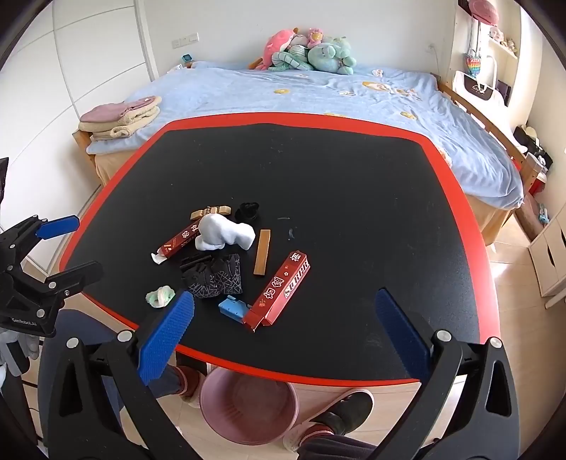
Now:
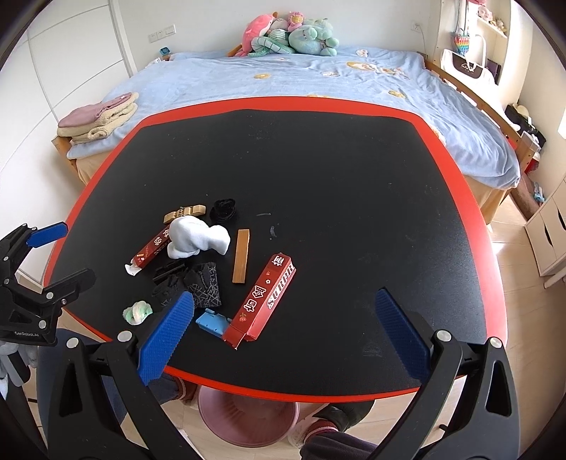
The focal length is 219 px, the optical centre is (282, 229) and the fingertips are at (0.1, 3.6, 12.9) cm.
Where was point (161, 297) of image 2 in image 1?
[189, 281]
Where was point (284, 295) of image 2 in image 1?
[299, 286]
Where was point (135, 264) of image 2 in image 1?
[161, 253]
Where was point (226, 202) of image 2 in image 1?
[251, 205]
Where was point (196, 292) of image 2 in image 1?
[221, 279]
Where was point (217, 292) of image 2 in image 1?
[240, 281]
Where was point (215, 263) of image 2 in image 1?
[239, 256]
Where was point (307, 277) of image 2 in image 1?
[320, 275]
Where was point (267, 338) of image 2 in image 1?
[282, 325]
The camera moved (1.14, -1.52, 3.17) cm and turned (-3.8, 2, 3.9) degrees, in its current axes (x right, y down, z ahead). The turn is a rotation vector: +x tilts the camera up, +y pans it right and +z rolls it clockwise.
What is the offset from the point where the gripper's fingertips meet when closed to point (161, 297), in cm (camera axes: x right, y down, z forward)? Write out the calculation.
Same point in image 1: (189, 281)
Lens distortion: too large to triangulate
Estimated depth: about 16.0 cm
Right of the camera: about -10.4 cm
Down from the camera: about 5.8 cm
Offset = (right, down, depth) - fingertips = (-10.4, 5.8, 16.0) - (0.1, 3.6, 12.9) = (-10.5, 2.2, 3.1) cm
Between the fingers? no
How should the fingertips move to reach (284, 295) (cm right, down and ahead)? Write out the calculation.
Same point in image 1: (299, 286)
Lens distortion: small
Without the rotation = (299, 286) rotated by (3.8, -2, -3.9) degrees = (294, 270)
Parallax in y = 270 - 295 = -25 px
Pixels from centre = 270 - 229 = 41 px
Depth = (focal length * move down - pixels from centre * move ahead) / parallax = (219 * (-1.52) - 41 * 3.17) / (-25) = (-332.88 - 129.97) / (-25) = -462.85 / (-25) = 18.5 cm
Right of the camera: about 0.1 cm
Down from the camera: about 5.8 cm
Offset = (right, down, depth) - fingertips = (0.1, 5.8, 18.5) - (0.1, 3.6, 12.9) = (0.0, 2.2, 5.6) cm
Between the fingers? no
